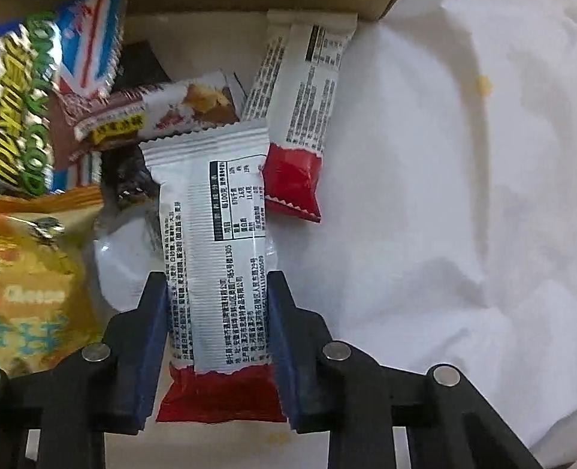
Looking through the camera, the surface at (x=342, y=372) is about 3in away.
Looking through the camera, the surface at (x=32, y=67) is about 4in away.
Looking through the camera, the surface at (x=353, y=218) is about 6in away.
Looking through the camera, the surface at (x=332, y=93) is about 6in away.
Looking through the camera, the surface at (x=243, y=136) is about 5in away.
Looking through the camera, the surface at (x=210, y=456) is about 6in away.
